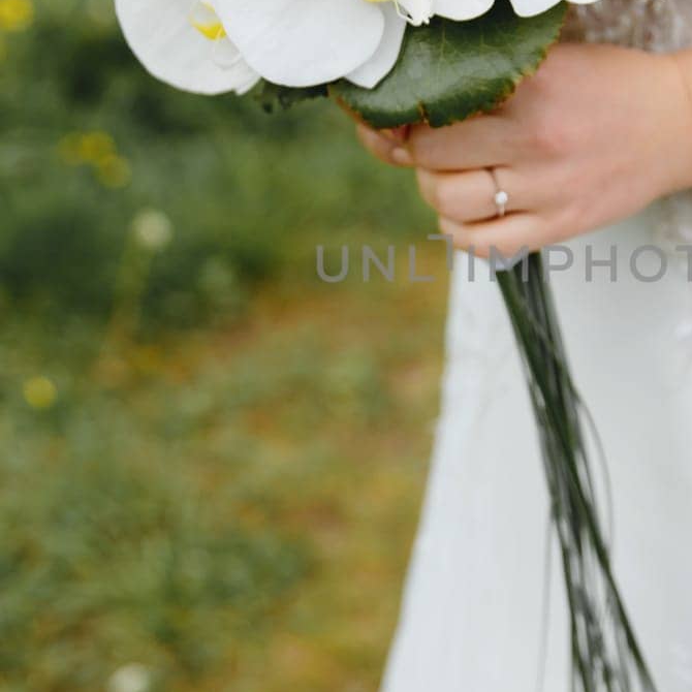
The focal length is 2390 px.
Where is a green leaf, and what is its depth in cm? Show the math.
Pixel: (454, 67)
Edge pixels: (352, 112), (564, 18)
Apparent size = sqrt((564 - 352)^2 + (112 - 18)^2) = 232 px
True size ≈ 7.9 cm
Depth = focal length * true size / apparent size = 2390 * 7.9 / 232 = 81.4 cm
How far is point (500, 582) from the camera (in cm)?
109.5
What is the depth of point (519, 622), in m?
1.09
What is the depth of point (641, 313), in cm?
100.9
